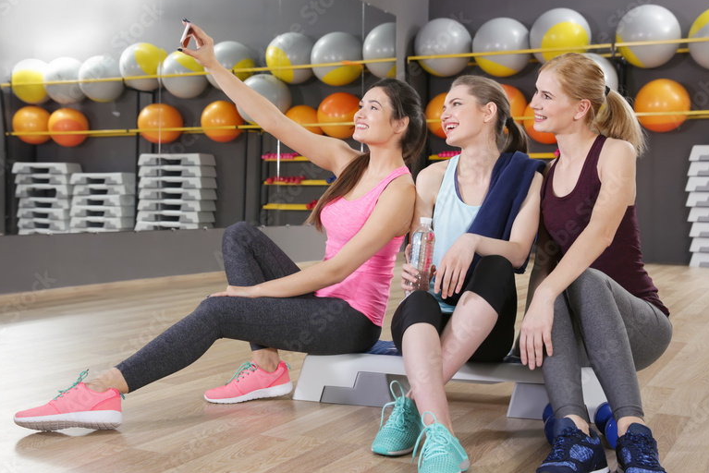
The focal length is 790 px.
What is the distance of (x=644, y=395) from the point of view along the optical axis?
203 cm

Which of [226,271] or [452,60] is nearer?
[226,271]

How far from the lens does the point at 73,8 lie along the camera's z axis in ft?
12.5

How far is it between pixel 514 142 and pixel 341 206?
1.40 ft

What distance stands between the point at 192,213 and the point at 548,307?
353cm

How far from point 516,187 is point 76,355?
1.49 meters

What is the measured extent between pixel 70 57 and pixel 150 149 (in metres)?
0.70

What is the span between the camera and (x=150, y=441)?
1.58m

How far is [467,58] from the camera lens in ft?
21.7

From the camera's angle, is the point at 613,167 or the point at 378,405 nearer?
the point at 613,167

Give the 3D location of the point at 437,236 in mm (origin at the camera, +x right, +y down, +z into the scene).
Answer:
(185, 1, 1749)

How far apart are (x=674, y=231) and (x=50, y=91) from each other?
4912 millimetres

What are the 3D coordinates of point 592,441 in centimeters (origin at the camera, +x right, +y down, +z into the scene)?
(41, 35, 137)

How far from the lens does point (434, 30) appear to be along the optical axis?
653 centimetres

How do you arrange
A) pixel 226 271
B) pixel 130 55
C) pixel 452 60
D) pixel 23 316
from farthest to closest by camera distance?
pixel 452 60
pixel 130 55
pixel 23 316
pixel 226 271

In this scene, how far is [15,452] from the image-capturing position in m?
1.50

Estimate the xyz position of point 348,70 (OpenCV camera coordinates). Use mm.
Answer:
(-49, -1256, 5914)

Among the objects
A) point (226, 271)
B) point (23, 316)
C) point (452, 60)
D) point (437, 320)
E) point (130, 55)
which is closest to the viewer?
point (437, 320)

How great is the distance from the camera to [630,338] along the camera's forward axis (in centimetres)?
154

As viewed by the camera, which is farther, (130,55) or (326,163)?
(130,55)

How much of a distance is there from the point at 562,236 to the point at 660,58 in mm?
4954

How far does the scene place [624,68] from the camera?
635 centimetres

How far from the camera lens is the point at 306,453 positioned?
5.00ft
